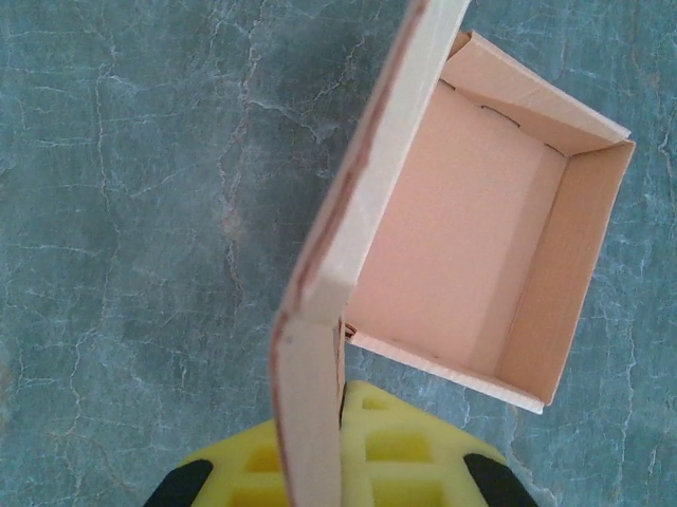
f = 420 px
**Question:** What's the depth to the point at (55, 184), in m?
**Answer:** I'd estimate 0.180 metres.

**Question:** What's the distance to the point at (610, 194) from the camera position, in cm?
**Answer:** Its depth is about 21.1 centimetres.

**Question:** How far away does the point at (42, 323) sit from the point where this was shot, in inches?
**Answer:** Roughly 6.9 inches from the viewpoint.

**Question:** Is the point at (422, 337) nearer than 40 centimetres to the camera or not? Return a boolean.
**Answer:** True

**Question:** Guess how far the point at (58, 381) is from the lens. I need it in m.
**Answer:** It's 0.176 metres away.

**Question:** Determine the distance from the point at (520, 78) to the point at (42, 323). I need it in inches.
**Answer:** ~9.6 inches

